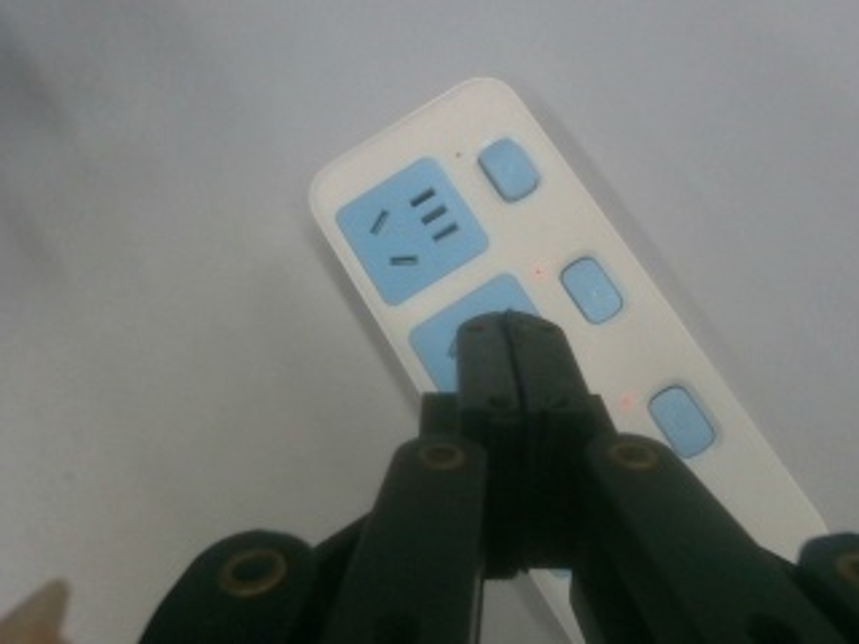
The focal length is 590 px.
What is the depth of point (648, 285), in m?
0.161
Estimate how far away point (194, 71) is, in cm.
21.4
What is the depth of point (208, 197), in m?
0.206
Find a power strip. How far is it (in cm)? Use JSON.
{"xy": [471, 234], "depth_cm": 16.6}
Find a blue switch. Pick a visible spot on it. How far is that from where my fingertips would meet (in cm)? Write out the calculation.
Where the fingertips would meet: pixel (498, 355), depth: about 11.2 cm
Blue switch: pixel (506, 165), depth: about 16.9 cm
Forward = object depth - fingertip depth = 16.9 - 11.2 = 5.7 cm
Right of the fingertips: about 0.7 cm
Down from the fingertips: about -5.2 cm
Total distance = sqrt(forward^2 + right^2 + down^2) = sqrt(5.7^2 + 0.7^2 + (-5.2)^2) = 7.7 cm
